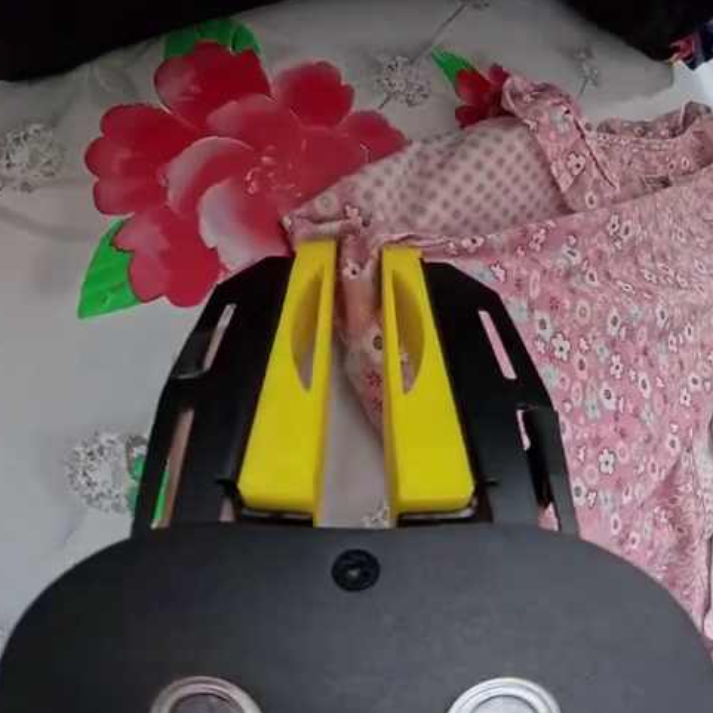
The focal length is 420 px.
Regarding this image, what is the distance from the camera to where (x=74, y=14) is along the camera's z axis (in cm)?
10.6

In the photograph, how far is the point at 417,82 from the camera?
186mm

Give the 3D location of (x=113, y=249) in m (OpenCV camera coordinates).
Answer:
(-0.095, -0.036, 0.143)

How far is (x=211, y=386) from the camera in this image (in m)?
0.082

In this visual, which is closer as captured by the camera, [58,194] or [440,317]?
[440,317]

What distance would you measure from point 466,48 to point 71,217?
0.231m

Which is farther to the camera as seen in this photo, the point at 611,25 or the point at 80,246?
the point at 611,25

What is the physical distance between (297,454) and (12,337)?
134mm

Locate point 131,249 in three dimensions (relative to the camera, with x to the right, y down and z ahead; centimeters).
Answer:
(-8.8, -3.7, 14.5)

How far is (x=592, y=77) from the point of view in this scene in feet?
0.772

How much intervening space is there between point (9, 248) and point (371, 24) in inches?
8.24

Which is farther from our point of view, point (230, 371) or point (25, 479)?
point (25, 479)

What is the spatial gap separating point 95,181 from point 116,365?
7.3 cm

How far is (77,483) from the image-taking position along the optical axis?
0.140 m

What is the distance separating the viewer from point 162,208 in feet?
0.487

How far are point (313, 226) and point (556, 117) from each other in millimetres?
134

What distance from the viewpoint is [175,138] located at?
14.9 centimetres

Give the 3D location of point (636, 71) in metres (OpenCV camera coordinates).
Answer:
(0.255, -0.235, 0.260)

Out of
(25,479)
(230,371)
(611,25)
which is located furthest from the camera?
(611,25)

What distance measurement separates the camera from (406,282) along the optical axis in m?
0.105

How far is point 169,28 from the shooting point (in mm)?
139

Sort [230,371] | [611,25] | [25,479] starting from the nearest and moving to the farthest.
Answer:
[230,371] < [25,479] < [611,25]

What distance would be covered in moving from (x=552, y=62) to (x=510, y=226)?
0.510ft
